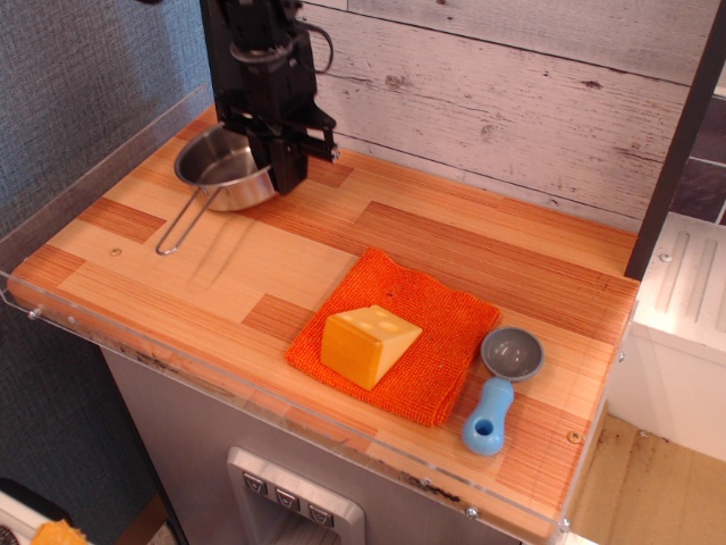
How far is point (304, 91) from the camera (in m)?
0.478
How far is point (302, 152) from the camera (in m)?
0.482
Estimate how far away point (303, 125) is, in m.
0.459
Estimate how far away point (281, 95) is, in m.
0.459
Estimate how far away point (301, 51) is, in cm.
45.9
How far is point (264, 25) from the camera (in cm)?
42.4
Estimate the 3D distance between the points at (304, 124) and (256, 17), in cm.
7.3
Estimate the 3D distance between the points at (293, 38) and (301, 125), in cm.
5.7
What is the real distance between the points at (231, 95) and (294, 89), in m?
0.052
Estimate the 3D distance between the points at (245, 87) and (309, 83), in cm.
4.5
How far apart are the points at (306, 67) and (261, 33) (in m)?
0.050
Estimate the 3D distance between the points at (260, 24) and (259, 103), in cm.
5.7
